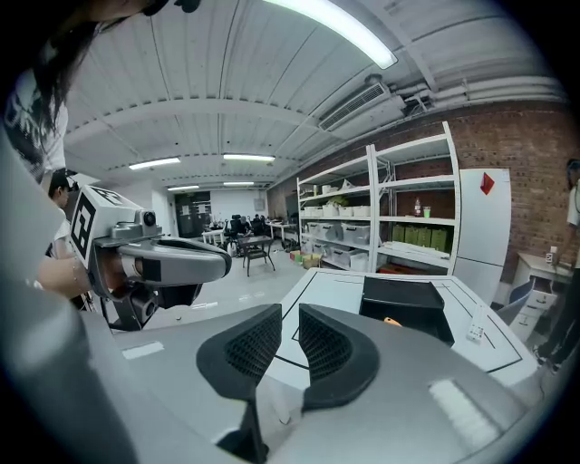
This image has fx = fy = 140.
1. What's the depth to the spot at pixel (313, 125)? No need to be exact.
7 ft.
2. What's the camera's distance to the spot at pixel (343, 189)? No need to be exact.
7 ft.
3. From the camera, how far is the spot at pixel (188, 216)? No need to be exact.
16 ft.
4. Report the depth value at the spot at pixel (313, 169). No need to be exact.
12 ft.
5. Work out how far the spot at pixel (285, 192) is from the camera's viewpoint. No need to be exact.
17 ft.
